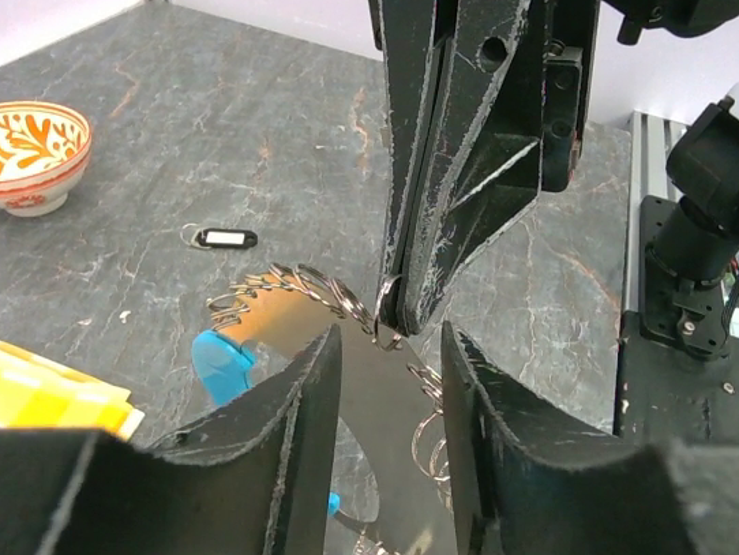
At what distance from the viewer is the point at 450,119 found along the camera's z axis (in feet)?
0.48

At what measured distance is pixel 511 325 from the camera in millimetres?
417

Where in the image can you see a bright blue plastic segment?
(221,362)

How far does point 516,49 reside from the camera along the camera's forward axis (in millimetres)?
155

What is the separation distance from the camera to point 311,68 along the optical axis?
68.5cm

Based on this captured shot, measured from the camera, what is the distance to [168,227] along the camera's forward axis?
0.46m

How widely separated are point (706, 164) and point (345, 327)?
0.35 meters

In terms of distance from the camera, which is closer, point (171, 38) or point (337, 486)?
point (337, 486)

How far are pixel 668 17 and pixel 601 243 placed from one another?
299 millimetres

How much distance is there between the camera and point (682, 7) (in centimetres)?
22.3

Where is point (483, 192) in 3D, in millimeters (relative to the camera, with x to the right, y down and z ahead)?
(39, -29, 180)

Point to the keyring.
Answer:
(227, 239)

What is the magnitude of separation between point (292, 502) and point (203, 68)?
0.67m

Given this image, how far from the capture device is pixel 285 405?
91 millimetres

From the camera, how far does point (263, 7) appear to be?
30.82 inches

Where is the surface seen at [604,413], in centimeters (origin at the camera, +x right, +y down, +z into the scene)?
(16.6, 9.6, 36.9)

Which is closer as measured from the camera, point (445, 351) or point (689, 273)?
point (445, 351)

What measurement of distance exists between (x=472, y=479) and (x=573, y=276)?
410 millimetres

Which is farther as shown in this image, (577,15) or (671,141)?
(671,141)
